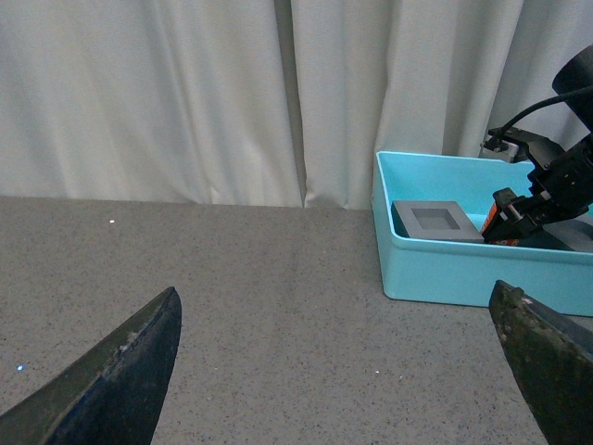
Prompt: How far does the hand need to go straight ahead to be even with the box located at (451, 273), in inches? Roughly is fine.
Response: 10 in

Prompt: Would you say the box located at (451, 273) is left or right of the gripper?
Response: right

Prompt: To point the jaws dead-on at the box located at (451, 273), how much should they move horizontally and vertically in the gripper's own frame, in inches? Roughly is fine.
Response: 7 in to the right and 8 in down

